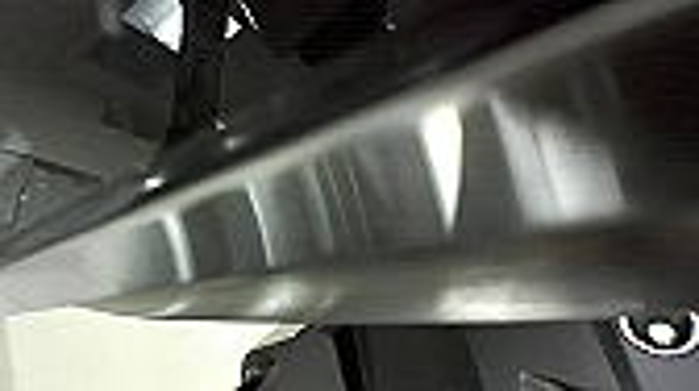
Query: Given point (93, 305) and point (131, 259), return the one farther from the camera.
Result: point (93, 305)
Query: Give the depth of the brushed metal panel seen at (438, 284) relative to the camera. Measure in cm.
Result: 8.0
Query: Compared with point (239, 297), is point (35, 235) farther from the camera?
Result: yes
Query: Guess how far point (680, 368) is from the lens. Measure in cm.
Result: 31.6
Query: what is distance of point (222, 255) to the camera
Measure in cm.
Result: 9.9
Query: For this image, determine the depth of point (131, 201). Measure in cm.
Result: 12.1
